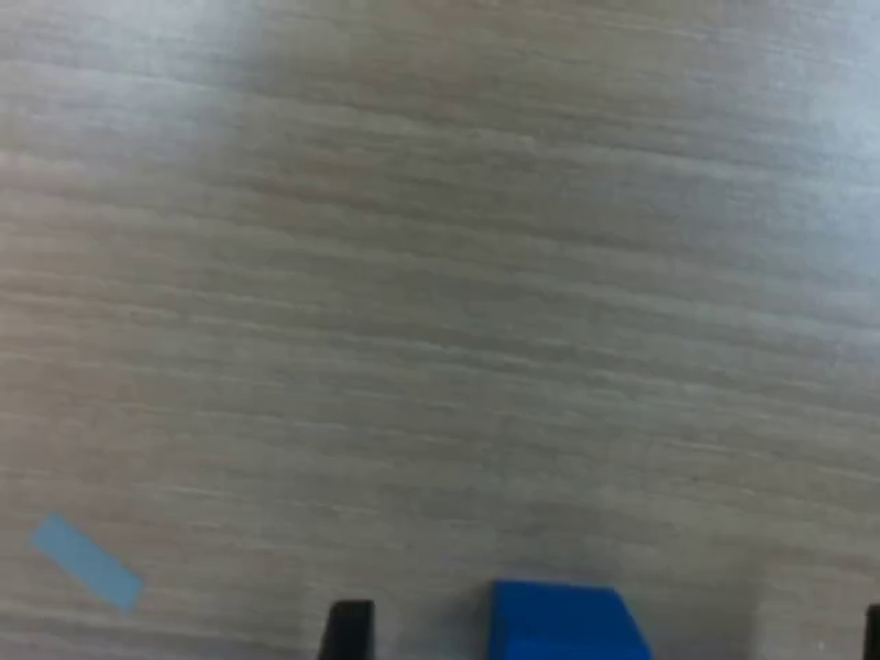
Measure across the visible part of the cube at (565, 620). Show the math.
Physical size ≈ 2.7 cm
Opposite edges: (490, 620), (633, 620)
Size in the image = 633 − 490 = 143 px
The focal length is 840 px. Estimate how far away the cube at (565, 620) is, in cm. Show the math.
Depth = focal length × physical size ÷ size in the image = 840 × 2.7 ÷ 143 = 15.9 cm
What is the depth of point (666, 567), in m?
0.169
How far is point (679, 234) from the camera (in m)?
0.162
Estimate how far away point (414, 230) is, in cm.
16.0
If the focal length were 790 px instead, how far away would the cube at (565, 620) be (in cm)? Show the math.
Depth = focal length × physical size ÷ size in the image = 790 × 2.7 ÷ 143 = 14.9 cm
